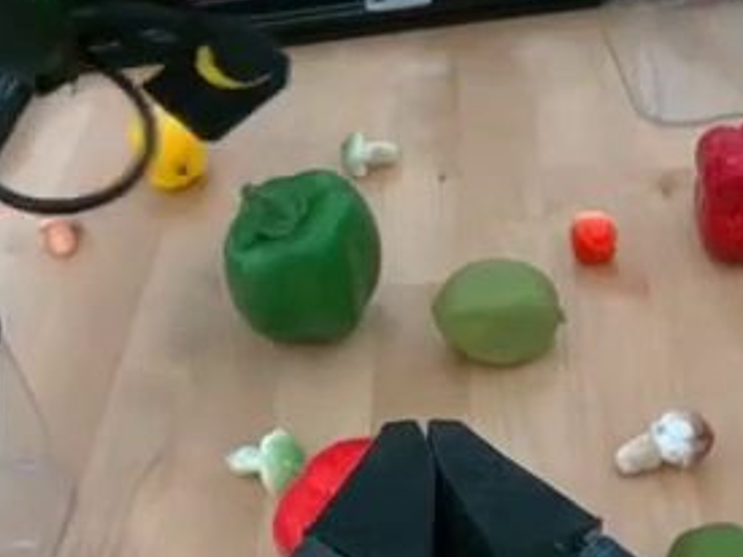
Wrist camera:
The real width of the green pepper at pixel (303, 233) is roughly 7.7 cm.
